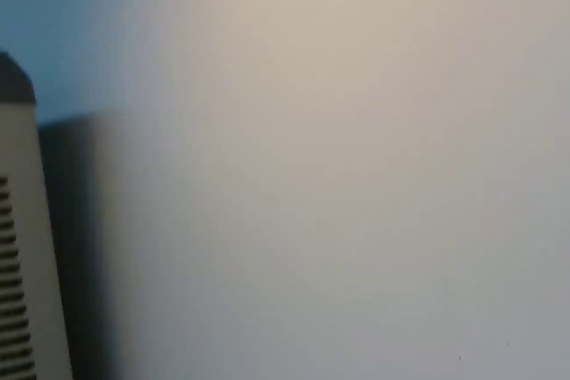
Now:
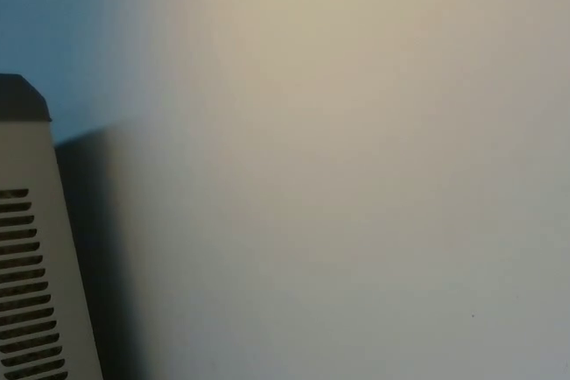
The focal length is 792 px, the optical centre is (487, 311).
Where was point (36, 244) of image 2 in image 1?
[12, 237]
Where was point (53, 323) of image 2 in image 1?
[25, 323]
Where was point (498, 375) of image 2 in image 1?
out of view
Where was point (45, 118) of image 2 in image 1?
[29, 101]
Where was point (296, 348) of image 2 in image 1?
[278, 368]
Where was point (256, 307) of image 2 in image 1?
[240, 322]
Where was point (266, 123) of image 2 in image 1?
[263, 135]
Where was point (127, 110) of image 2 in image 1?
[117, 104]
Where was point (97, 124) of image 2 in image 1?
[83, 109]
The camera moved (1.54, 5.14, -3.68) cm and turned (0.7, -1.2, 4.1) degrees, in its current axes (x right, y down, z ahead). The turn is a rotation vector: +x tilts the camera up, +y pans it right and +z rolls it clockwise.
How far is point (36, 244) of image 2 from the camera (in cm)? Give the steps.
Match in image 1: (12, 237)
Lens distortion: small
Corrected for the turn = (12, 237) rotated by (-0.7, 1.2, -4.1) degrees = (31, 281)
Shift in y = 281 - 244 = 37 px
Pixels from centre = 281 - 311 = -30 px
Depth = (focal length * move down - pixels from centre * move ahead) / shift = (792 * 5.14 - (-30) * (-3.68)) / 37 = (4070.88 - 110.4) / 37 = 3960.48 / 37 = 107.0 cm
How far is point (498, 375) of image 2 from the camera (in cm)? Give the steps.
Match in image 1: out of view, so can't triangulate
Depth by eye ≈ 81.7 cm
